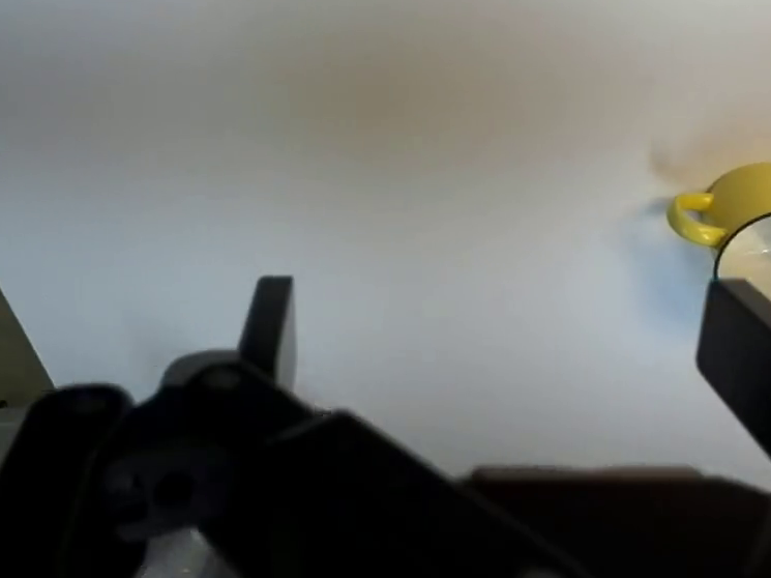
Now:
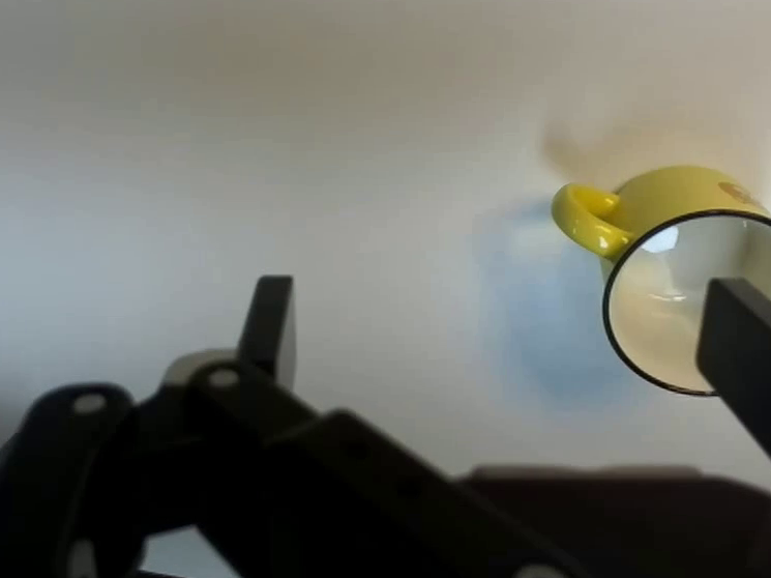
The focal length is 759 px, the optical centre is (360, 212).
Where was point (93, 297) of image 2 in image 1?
[353, 313]
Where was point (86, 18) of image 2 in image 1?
[326, 143]
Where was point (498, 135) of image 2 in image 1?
[619, 165]
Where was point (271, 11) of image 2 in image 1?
[451, 118]
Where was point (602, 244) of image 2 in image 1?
[706, 238]
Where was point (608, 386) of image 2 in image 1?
hidden
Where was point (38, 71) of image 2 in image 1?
[298, 181]
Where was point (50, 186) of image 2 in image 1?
[314, 249]
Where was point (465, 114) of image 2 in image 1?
[594, 156]
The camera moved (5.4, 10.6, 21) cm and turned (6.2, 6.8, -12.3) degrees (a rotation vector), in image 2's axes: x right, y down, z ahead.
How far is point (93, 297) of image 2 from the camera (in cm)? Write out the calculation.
Same point in image 1: (353, 313)
Lens distortion: small
With the camera's turn undone = (353, 313) rotated by (-6.2, -6.8, 12.3) degrees = (231, 385)
Disparity in x = 231 - 93 = 138 px
Pixels from centre = 231 - 360 = -129 px
Depth = (focal length * move right - pixels from centre * move ahead) / disparity = (759 * 5.4 - (-129) * 21) / 138 = (4098.6 - (-2709)) / 138 = 6807.6 / 138 = 49.3 cm
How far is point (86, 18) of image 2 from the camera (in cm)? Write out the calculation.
Same point in image 1: (326, 143)
Lens distortion: small
With the camera's turn undone = (326, 143) rotated by (-6.2, -6.8, 12.3) degrees = (243, 209)
Disparity in y = 209 - 18 = 191 px
Pixels from centre = 209 - 212 = -3 px
Depth = (focal length * move down - pixels from centre * move ahead) / disparity = (759 * 10.6 - (-3) * 21) / 191 = (8045.4 - (-63)) / 191 = 8108.4 / 191 = 42.5 cm
